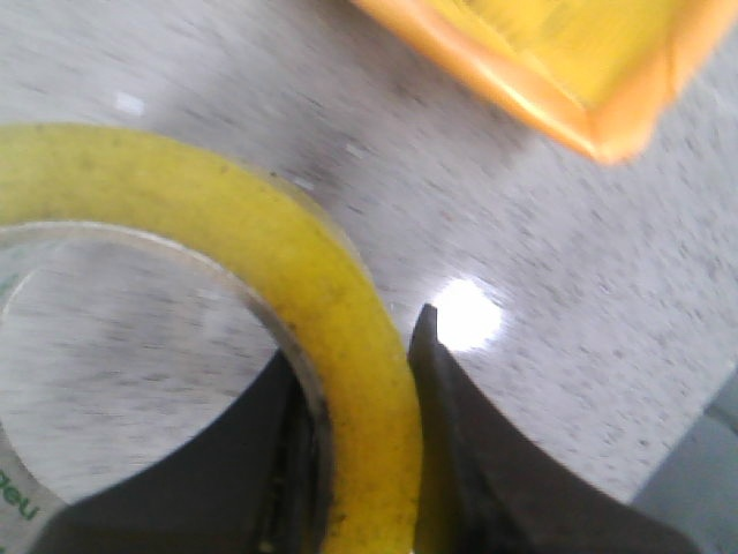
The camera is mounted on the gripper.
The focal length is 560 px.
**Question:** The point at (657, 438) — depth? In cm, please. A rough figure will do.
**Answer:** about 22 centimetres

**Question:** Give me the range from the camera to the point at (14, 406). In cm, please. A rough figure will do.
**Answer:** about 22 centimetres

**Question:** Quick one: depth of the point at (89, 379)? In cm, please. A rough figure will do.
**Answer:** about 22 centimetres

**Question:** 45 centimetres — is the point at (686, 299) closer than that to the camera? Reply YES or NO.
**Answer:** YES

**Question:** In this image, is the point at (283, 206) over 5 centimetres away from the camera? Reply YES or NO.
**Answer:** YES

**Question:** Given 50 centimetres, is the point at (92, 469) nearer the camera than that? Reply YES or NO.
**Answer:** YES

